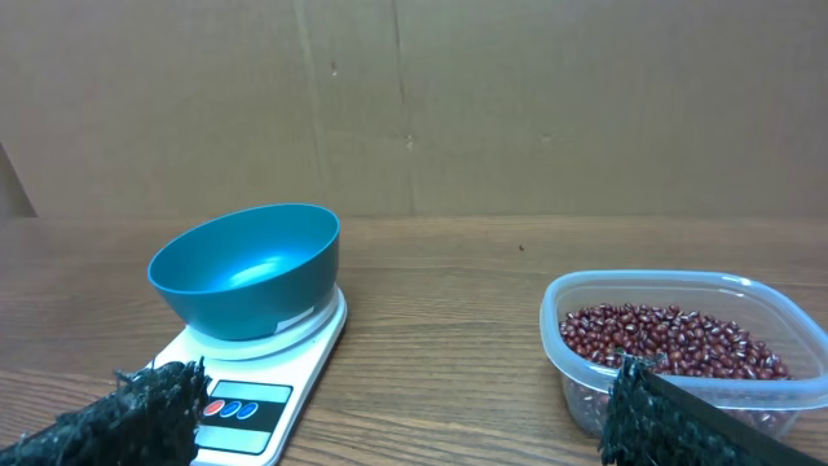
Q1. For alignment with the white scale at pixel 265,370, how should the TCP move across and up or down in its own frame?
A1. left 11.9 cm, then down 17.3 cm

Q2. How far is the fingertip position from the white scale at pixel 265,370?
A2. ~28.3 cm

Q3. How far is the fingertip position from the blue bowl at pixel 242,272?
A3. ~38.9 cm

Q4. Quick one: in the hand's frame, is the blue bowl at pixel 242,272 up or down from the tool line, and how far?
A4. down 15.2 cm

